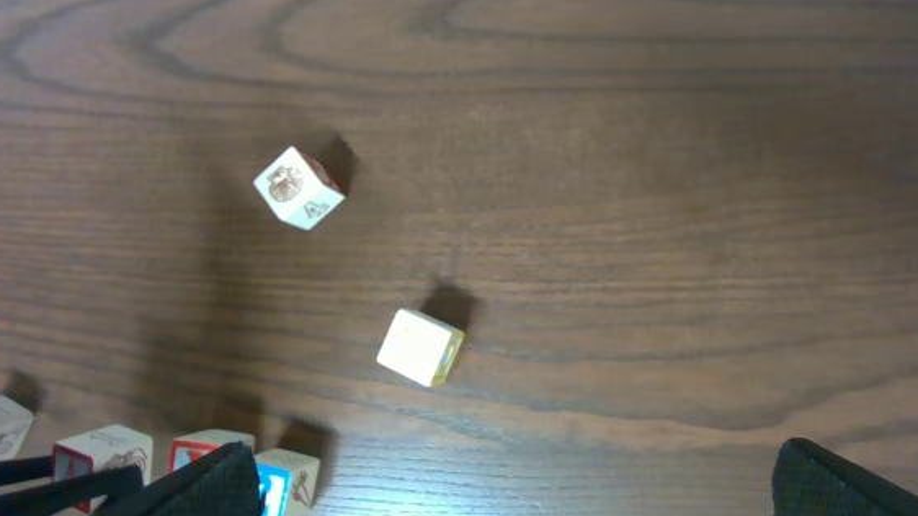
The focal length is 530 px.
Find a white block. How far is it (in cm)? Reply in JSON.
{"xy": [296, 186], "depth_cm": 28.3}
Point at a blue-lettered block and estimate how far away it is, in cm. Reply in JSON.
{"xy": [289, 469], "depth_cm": 26.9}
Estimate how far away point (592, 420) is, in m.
0.274
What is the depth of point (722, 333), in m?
0.268
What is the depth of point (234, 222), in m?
0.321
